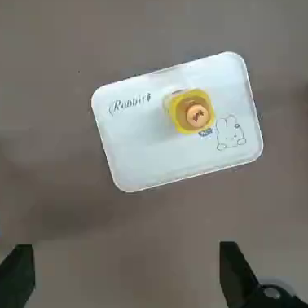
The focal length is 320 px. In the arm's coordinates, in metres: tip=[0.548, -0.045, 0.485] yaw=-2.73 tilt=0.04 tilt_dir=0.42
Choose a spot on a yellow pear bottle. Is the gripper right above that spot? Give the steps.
Yellow pear bottle: pixel (190, 112)
Spot straight below the gripper: (152, 133)
Offset right in the image: about 0.055 m
Offset up in the image: about 0.052 m
Image right, in the arm's axes = (cos(yaw), sin(yaw)) = (cos(-2.73), sin(-2.73)) = (-0.916, -0.400)
Image up, in the arm's axes = (-sin(yaw), cos(yaw)) = (0.400, -0.916)
Move = offset right * image right + offset up * image up = 0.055 * (-0.916, -0.400) + 0.052 * (0.400, -0.916) = (-0.030, -0.070) m
Goal = tip + move = (0.548, -0.045) + (-0.030, -0.070) = (0.518, -0.115) m
Length of the move = sqrt((-0.030)^2 + (-0.070)^2) = 0.076 m
Lined up (within 0.02 m)? 0.076 >= 0.02, so no
